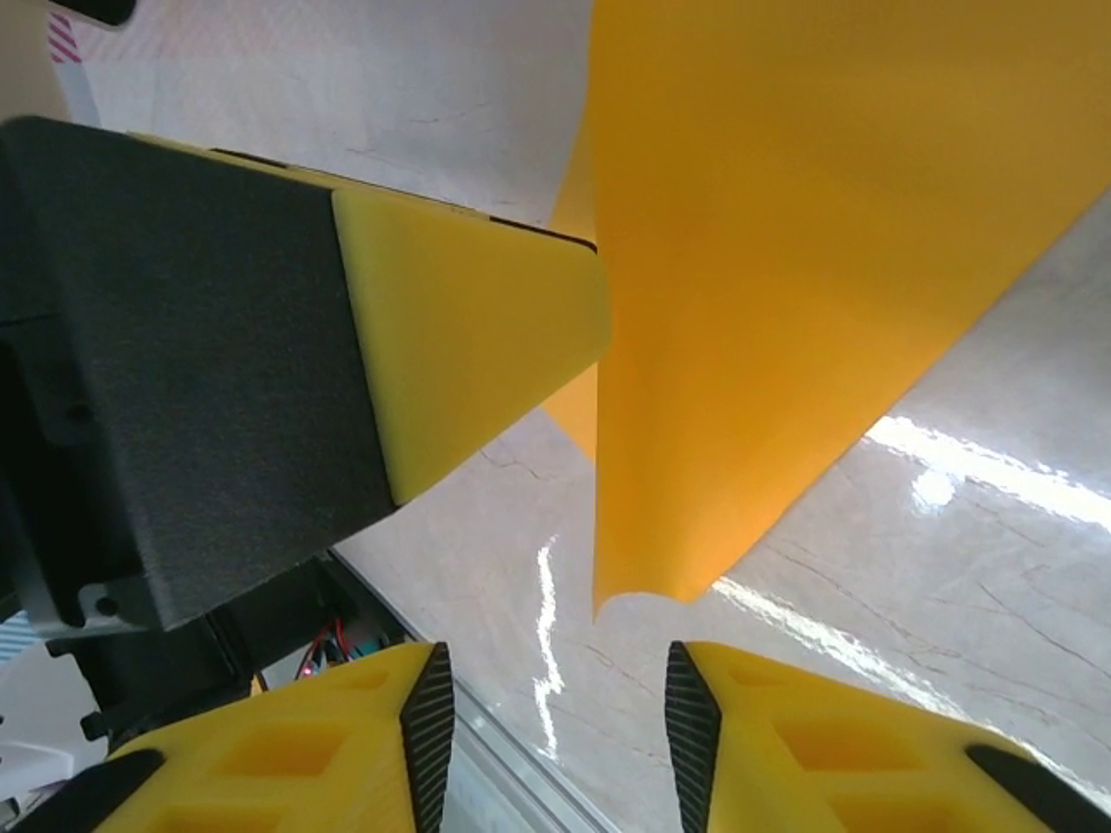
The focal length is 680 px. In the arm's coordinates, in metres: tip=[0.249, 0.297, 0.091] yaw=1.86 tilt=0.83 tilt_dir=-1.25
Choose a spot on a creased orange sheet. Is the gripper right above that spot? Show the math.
Creased orange sheet: at (830, 177)
Spot straight below the gripper: (845, 461)
Gap right in the picture ≈ -0.013 m
Gap up in the picture ≈ 0.056 m
Picture right, in the arm's axes = (cos(yaw), sin(yaw)) = (cos(1.86), sin(1.86)) = (-0.285, 0.958)
Picture up, in the arm's axes = (-sin(yaw), cos(yaw)) = (-0.958, -0.285)
Move = gap right × picture right + gap up × picture up = -0.013 × (-0.285, 0.958) + 0.056 × (-0.958, -0.285) = (-0.050, -0.028) m
Target = tip + move = (0.249, 0.297) + (-0.050, -0.028) = (0.199, 0.269) m
Distance to move = √((-0.050)² + (-0.028)²) = 0.057 m
Lined up (within 0.02 m)? 0.057 ≥ 0.02, so no
